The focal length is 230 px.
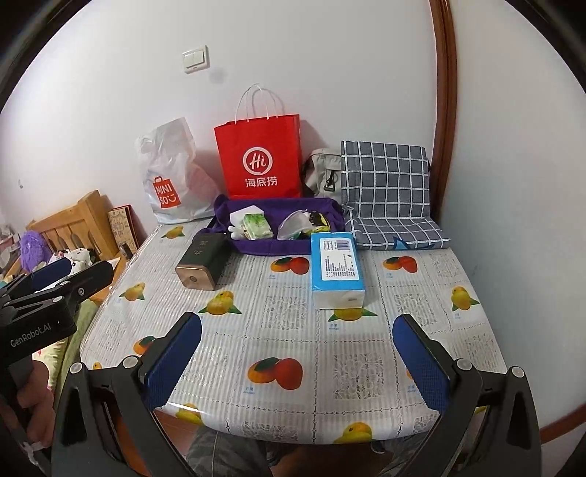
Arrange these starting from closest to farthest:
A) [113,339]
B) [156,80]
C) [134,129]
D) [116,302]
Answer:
[113,339], [116,302], [156,80], [134,129]

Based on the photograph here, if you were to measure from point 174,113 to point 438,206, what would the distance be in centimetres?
100.5

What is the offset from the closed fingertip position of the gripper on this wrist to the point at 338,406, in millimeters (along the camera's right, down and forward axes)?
(56, 184, 128)

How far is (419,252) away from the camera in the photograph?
1.613ft

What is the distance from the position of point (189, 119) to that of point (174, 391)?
2.518ft

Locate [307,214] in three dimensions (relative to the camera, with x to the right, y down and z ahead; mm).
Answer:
(24, -88, 562)

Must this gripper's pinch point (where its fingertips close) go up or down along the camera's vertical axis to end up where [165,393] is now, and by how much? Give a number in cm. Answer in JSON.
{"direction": "down", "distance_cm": 2.1}

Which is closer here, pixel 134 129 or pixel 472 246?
pixel 472 246

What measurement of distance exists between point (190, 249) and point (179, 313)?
14.2cm

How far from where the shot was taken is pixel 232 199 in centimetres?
68.0

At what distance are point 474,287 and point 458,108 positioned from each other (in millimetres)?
567

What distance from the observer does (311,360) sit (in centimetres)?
31.9

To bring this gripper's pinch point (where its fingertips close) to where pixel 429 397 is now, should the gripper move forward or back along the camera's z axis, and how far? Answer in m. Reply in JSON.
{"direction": "back", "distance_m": 0.065}

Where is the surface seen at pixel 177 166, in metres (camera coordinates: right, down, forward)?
(-0.330, -0.226, 0.525)

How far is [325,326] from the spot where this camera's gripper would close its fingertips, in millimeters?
258

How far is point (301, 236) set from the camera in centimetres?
51.3

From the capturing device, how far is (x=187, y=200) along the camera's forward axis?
1.946ft

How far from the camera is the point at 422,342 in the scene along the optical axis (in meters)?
0.079

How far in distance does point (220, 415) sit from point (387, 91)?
88.3 centimetres

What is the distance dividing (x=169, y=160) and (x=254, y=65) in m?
0.384

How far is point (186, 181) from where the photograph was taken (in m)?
0.551

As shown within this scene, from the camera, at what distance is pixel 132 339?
337 millimetres

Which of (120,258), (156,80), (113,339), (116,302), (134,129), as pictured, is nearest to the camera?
(113,339)

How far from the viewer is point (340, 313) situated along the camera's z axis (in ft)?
1.257

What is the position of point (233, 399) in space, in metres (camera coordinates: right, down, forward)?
(-0.095, 0.221, 0.269)

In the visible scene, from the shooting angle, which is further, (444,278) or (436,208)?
(436,208)
